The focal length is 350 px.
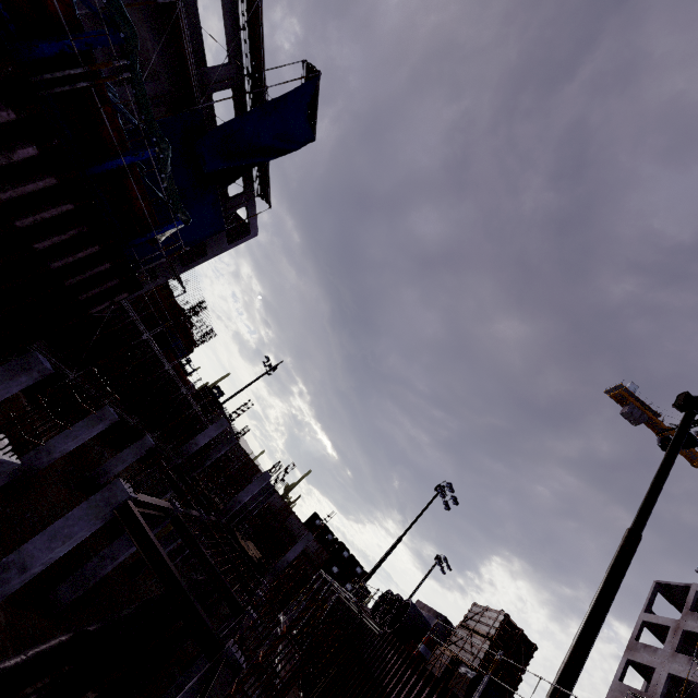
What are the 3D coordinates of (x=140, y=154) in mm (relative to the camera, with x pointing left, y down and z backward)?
(4124, -3844, -6891)

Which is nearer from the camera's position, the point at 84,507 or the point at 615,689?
the point at 84,507

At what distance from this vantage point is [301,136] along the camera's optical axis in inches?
907

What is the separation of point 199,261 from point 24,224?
75.0 feet

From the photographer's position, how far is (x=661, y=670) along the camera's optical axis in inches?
1157

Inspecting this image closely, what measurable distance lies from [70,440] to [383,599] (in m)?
17.5

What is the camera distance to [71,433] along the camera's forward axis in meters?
14.2

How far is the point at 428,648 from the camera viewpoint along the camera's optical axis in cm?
1230

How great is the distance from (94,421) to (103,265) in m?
10.4

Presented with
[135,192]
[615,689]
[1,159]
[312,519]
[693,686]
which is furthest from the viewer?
[312,519]

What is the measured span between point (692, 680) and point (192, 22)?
57185mm

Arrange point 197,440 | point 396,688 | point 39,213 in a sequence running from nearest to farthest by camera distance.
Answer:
point 39,213 < point 396,688 < point 197,440

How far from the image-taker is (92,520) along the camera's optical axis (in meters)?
8.86

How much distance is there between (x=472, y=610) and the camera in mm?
12312

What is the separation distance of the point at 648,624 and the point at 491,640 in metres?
39.3

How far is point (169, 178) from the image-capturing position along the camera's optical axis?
7684 millimetres

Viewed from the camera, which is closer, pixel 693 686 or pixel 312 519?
pixel 693 686

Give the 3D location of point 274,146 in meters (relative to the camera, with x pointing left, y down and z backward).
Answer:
(4.72, -12.78, -22.05)

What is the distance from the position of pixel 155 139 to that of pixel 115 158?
0.84m

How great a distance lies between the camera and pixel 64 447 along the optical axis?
14.1 meters

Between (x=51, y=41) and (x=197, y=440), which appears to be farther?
(x=197, y=440)

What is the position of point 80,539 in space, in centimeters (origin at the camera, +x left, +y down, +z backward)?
(693, 490, -899)

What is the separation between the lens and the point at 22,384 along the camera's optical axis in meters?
10.5
